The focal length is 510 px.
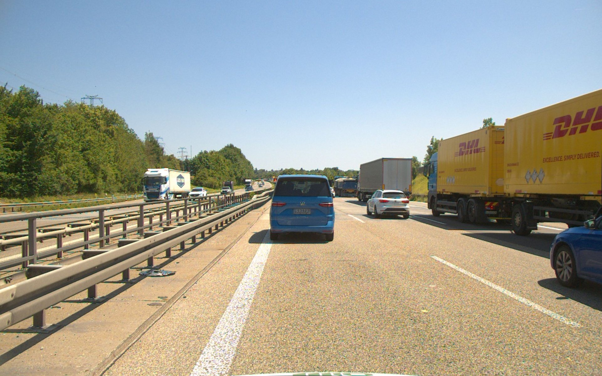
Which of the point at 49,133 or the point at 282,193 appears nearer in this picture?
the point at 282,193

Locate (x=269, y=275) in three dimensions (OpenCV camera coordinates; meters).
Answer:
(-0.65, 1.52, 8.95)

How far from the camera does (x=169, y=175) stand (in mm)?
63441

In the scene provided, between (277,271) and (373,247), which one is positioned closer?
(277,271)

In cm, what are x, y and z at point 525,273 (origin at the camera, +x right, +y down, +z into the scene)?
(409, 157, 942)

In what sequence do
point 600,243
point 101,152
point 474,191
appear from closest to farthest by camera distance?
point 600,243, point 474,191, point 101,152

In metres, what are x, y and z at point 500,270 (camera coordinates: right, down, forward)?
(3.75, 1.57, 9.73)

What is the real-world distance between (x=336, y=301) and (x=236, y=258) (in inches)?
178

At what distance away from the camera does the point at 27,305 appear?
13.4ft

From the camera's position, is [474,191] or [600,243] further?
[474,191]

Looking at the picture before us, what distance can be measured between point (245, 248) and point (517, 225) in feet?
33.7

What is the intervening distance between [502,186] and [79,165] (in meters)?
59.2

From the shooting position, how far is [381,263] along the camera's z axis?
10423 mm

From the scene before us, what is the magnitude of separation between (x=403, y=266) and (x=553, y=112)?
8.51 meters

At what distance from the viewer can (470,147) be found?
22.6 metres

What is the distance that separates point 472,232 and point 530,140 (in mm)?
3673

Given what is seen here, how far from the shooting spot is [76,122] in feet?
245

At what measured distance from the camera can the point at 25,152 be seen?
50.1 metres

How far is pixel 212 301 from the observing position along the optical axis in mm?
6851

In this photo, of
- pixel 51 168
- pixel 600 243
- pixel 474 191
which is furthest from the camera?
pixel 51 168

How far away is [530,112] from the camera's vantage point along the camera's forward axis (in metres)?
16.8

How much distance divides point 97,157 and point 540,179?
230ft

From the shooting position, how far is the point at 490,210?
20.2 metres
